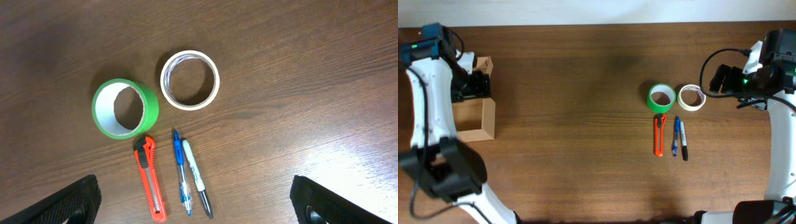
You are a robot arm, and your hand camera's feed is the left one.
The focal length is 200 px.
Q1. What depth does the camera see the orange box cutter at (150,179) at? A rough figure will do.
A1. about 345 millimetres

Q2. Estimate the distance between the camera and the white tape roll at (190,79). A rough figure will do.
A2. about 331 millimetres

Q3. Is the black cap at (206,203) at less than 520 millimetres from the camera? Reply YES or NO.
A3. YES

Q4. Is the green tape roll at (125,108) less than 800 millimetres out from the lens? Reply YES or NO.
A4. YES

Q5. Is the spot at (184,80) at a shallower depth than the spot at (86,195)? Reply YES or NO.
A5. NO

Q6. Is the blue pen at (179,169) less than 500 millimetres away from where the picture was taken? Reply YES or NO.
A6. YES

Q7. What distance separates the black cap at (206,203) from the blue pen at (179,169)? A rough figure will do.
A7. about 71 millimetres

